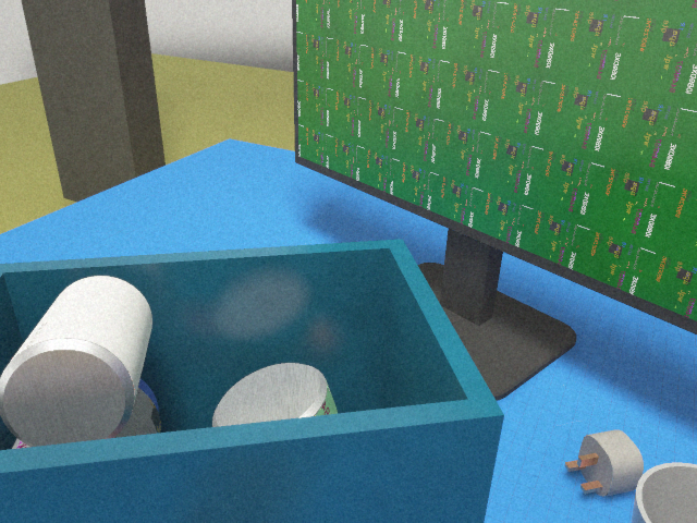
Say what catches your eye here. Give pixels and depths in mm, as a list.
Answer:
- charger (608, 463): 453 mm
- monitor (515, 149): 541 mm
- can (78, 365): 307 mm

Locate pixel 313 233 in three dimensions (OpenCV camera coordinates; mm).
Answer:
(-51, -40, 870)

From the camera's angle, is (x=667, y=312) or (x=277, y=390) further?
(x=667, y=312)

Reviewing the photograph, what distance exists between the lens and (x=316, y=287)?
0.466 meters

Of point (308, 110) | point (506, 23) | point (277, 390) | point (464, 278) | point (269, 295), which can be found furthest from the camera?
point (308, 110)

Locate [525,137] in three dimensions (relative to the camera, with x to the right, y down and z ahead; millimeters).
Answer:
(155, -108, 530)

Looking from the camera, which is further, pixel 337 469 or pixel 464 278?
pixel 464 278

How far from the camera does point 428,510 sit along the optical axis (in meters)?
0.328

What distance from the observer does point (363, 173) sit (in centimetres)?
70.5

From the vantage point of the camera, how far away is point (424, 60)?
1.929 ft

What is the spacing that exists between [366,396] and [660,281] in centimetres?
25.6

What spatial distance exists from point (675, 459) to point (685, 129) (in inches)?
10.70

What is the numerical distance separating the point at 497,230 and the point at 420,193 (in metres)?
0.100

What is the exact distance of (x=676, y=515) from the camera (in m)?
0.384

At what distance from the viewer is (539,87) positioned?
0.506 meters

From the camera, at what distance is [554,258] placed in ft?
1.790

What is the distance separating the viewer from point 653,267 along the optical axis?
0.479 metres

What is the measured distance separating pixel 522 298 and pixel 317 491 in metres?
0.483
